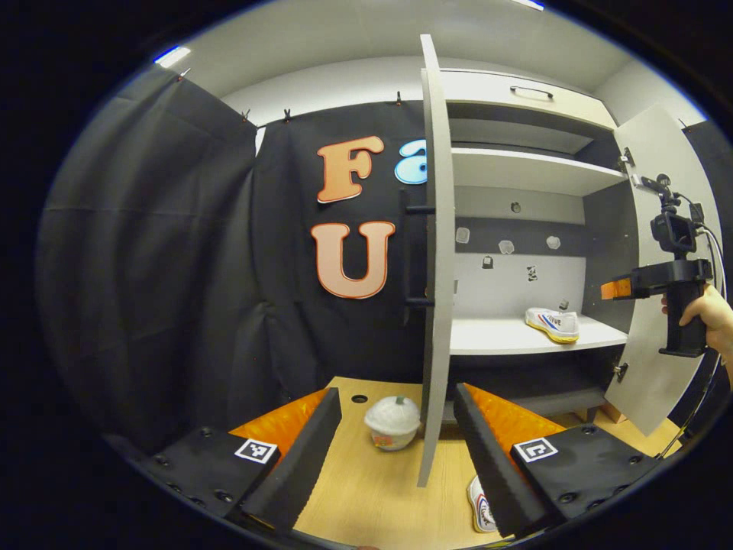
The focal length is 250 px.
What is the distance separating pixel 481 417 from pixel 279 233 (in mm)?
1141

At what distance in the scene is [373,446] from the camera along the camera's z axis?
55.6 cm

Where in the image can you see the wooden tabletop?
(367,489)

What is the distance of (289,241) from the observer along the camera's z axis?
1.09m

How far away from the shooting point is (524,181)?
52.4 centimetres

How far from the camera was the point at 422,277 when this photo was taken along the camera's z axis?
0.94m

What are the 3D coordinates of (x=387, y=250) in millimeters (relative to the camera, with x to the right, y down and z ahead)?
(83, -114, 974)

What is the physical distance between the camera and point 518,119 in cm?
44.1

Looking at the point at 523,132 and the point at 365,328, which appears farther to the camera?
the point at 365,328

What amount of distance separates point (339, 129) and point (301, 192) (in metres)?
0.41

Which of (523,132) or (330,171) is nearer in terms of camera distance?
(523,132)

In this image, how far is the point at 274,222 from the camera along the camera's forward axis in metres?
1.08

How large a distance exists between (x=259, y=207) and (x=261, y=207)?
0.01 meters

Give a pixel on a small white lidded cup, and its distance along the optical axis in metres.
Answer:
(392, 421), 0.509 metres

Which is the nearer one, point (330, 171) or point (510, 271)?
point (510, 271)

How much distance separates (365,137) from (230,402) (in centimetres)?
136.6

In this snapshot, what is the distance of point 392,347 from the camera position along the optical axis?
101.3cm

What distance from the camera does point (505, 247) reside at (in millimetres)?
608

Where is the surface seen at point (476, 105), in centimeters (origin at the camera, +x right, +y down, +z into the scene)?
(25.6, -49.4, 42.7)
